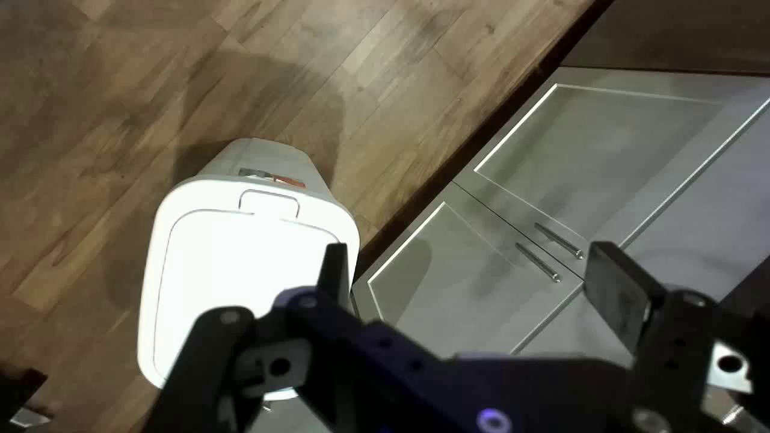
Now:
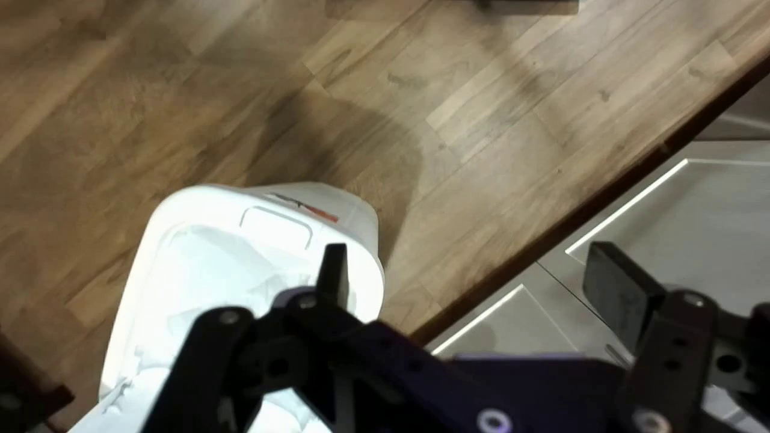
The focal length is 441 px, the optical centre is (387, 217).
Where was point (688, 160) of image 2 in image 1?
[557, 85]
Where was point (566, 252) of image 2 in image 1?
[475, 171]
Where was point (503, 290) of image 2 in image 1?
[428, 208]
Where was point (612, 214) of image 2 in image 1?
[506, 135]
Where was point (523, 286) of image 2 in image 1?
[445, 203]
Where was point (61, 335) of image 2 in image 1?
[15, 323]
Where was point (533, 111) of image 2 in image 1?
[434, 48]
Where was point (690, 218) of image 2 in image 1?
[562, 137]
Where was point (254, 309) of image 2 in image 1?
[261, 269]
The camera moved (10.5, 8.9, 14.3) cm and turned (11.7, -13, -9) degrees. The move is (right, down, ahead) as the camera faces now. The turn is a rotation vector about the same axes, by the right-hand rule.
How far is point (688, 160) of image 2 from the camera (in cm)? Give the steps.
Same point in image 1: (557, 85)
Lens distortion: small
With the camera's turn undone = (557, 85) rotated by (-11.7, 13, 9) degrees = (690, 207)
Shift in y = 207 - 160 = 47 px
Pixels from centre = 207 - 217 = -10 px
Depth = (focal length · move down - pixels from centre · move ahead) / shift = (441 · 8.9 - (-10) · 14.3) / 47 = (3924.9 - (-143)) / 47 = 4067.9 / 47 = 86.6 cm
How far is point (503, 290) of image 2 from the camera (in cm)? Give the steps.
Same point in image 1: (428, 208)
Lens distortion: small
With the camera's turn undone = (428, 208) rotated by (-11.7, 13, 9) degrees = (528, 316)
Shift in y = 316 - 290 = 26 px
Pixels from centre = 316 - 217 = 99 px
Depth = (focal length · move down - pixels from centre · move ahead) / shift = (441 · 8.9 - 99 · 14.3) / 26 = (3924.9 - 1415.7) / 26 = 2509.2 / 26 = 96.5 cm
